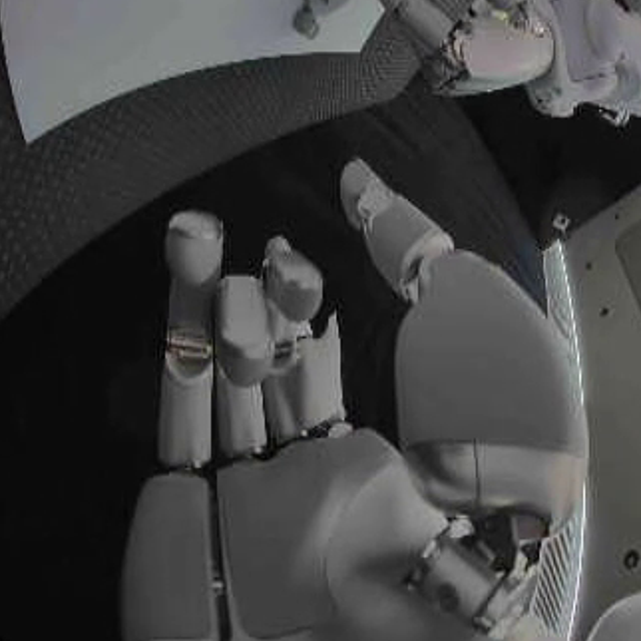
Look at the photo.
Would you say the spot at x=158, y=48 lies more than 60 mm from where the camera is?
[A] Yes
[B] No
A
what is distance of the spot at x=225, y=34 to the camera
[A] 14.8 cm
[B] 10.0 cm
A
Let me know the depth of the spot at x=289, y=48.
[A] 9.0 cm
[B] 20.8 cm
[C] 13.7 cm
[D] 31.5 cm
B
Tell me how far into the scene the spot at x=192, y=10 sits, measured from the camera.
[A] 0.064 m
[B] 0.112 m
B
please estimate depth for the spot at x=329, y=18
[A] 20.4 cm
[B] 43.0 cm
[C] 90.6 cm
A
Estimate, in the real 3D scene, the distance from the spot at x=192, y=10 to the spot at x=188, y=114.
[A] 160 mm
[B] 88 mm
B
